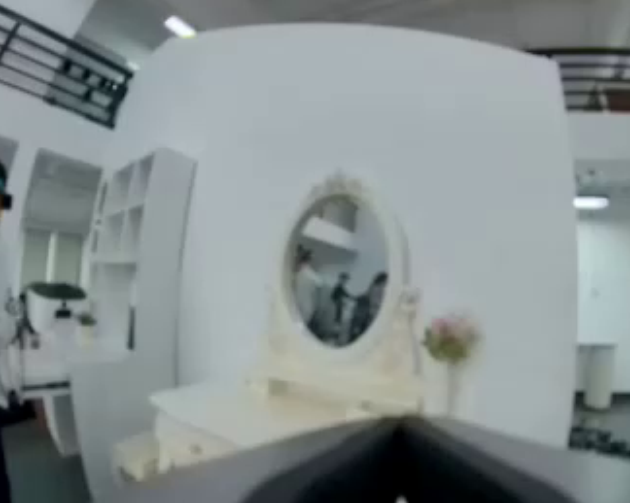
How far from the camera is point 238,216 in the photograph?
1476 mm

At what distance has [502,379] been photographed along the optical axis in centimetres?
70.2

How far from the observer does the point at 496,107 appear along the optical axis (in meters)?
0.84

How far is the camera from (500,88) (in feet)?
2.77

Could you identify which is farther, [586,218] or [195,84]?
[586,218]

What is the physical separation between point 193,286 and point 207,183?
574 mm

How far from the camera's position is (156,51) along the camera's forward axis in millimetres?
2958

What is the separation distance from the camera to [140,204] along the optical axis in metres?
1.61

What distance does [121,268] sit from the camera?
1.69 m

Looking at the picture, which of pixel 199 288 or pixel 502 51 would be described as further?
pixel 199 288

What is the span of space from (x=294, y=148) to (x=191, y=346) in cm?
115.5

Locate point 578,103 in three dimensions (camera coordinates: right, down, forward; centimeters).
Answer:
(256.3, -162.2, 205.8)

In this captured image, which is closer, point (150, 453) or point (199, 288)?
point (150, 453)

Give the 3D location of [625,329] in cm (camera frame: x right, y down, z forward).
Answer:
(334.6, 83.6, 200.0)

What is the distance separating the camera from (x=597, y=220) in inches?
92.55

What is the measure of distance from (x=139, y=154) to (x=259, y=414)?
7.988 ft

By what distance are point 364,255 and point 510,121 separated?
27.62 inches

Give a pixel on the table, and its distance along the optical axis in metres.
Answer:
(259, 402), 0.962 metres
